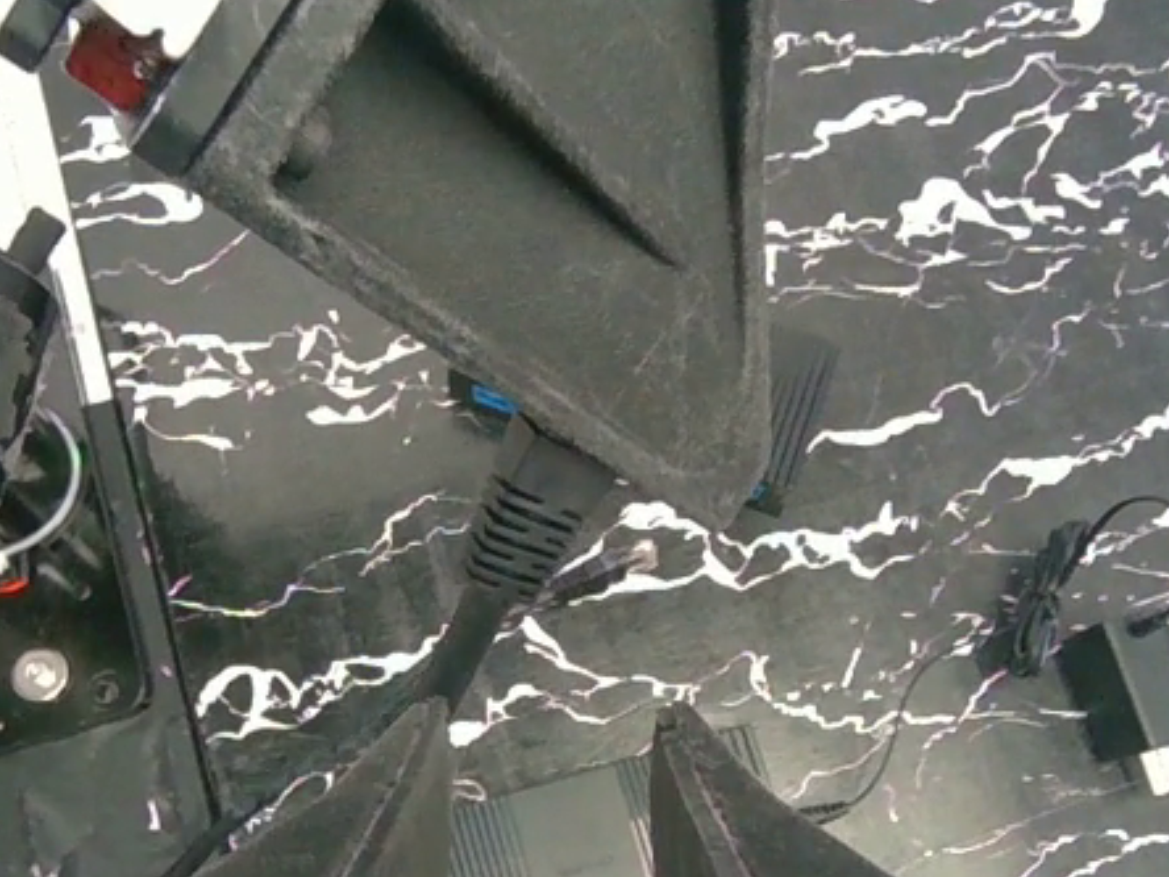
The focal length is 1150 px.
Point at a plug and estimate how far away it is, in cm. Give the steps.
Location: (1122, 670)
Opposite edges: (1105, 621), (1167, 792)
Span in the image = sqrt((1167 - 1105)^2 + (792 - 621)^2) = 182 px
Actual span: about 6.7 cm
Distance = focal length * actual span / span in the image = 1150 * 6.7 / 182 = 42.3 cm
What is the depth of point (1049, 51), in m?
0.523
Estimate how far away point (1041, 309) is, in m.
0.484
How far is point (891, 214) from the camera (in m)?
0.494
